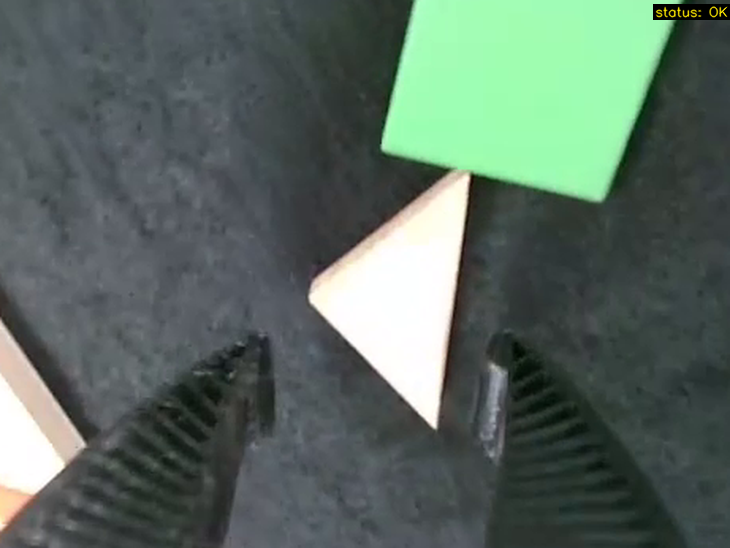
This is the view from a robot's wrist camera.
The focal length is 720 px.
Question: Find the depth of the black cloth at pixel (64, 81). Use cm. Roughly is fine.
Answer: 11

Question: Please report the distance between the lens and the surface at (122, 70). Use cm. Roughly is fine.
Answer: 11

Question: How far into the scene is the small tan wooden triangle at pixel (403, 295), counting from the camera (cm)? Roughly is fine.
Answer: 12

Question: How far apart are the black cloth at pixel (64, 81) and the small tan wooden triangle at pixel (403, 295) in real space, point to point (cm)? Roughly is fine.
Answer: 7

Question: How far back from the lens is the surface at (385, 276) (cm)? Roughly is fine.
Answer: 12

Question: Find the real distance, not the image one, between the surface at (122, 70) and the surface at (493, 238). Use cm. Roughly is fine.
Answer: 7

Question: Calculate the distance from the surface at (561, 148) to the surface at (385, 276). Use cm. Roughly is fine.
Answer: 3

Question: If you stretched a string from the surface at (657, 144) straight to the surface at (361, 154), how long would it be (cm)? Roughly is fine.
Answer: 5

